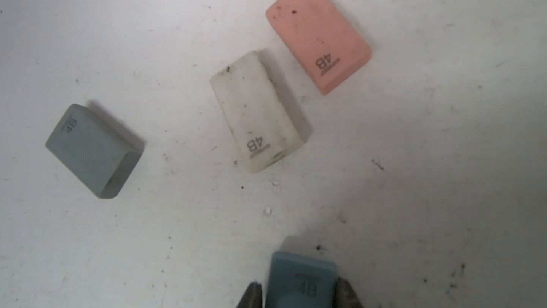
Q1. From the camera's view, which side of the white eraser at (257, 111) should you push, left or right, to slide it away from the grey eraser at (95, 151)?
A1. left

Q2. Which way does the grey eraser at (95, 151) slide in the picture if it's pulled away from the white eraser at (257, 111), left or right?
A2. left

